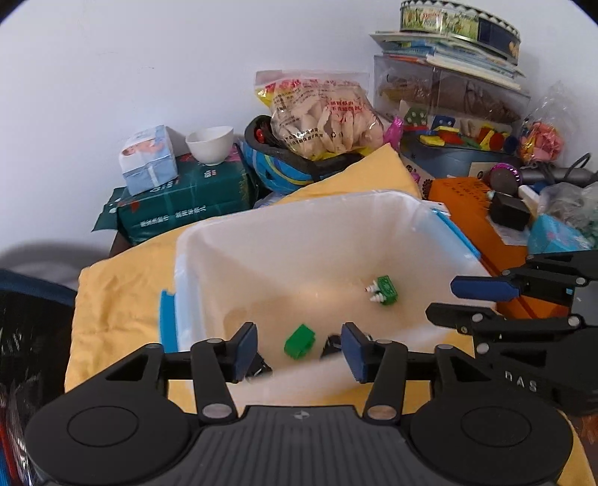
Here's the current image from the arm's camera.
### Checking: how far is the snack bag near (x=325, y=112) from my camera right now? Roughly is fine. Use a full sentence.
The distance from the camera to the snack bag near (x=325, y=112) is 47 centimeters.

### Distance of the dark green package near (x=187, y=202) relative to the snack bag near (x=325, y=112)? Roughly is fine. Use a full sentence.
From the snack bag near (x=325, y=112) to the dark green package near (x=187, y=202) it is 30 centimeters.

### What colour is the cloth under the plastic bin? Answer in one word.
Yellow

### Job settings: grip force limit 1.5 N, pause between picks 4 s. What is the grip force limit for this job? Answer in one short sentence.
The grip force limit is 1.5 N.

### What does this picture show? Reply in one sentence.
A black gripper is in front of an open plastic bin with a few small objects in it, set on a cloth with boxes, bags and other household items behind it.

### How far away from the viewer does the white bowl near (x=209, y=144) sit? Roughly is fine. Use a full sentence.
The distance between the lens and the white bowl near (x=209, y=144) is 46 centimeters.

